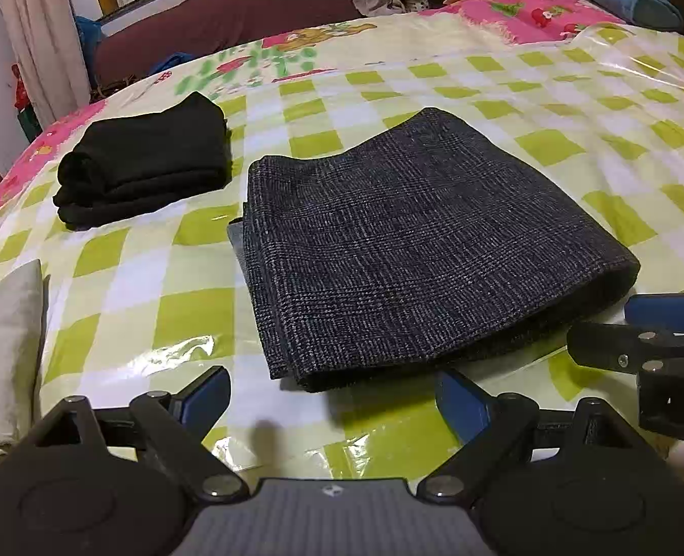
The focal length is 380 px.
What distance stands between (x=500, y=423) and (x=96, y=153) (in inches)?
17.88

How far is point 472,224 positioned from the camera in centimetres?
22.0

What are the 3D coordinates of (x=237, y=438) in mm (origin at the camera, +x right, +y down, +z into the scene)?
(-51, 78, 170)

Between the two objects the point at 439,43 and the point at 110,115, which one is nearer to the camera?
the point at 439,43

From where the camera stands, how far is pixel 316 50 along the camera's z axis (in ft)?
2.439

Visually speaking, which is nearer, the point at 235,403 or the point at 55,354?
the point at 235,403

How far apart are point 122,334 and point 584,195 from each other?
368mm

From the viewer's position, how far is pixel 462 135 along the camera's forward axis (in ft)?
0.956

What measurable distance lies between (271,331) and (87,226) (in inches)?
13.12

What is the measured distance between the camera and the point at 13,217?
43.4 centimetres

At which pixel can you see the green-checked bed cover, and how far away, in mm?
(136, 298), 255 mm

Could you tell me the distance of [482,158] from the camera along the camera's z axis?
0.266 meters

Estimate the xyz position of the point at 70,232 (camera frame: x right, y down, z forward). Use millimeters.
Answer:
(-319, -56, 365)

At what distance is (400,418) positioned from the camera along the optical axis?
170 millimetres

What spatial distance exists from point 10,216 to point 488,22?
103.9 centimetres

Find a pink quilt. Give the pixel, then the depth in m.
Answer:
(532, 8), 0.642 m

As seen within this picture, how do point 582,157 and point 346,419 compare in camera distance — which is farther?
point 582,157

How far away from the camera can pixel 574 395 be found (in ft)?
0.527

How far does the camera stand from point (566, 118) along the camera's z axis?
37.9 centimetres
